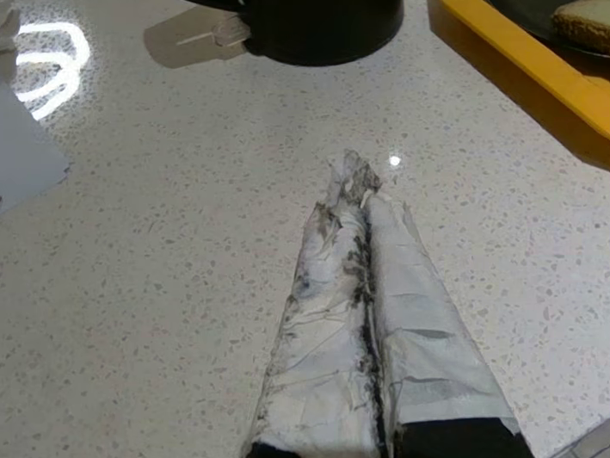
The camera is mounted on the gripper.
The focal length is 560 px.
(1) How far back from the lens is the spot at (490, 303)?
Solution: approx. 0.311 meters
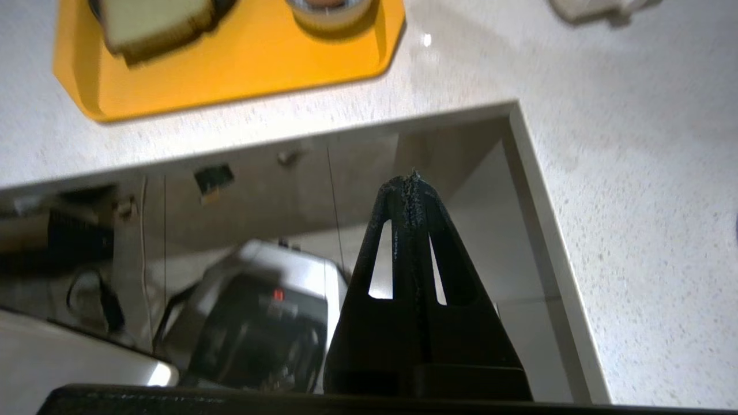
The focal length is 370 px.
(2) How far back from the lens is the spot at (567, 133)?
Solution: approx. 0.408 meters
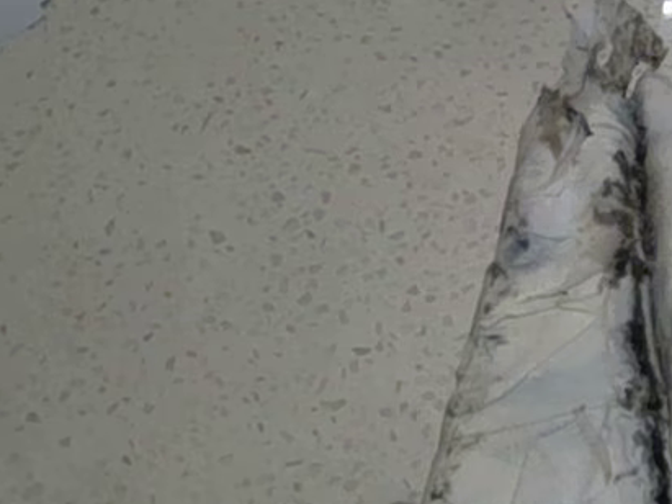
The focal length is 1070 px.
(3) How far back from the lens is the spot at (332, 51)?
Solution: approx. 0.383 meters
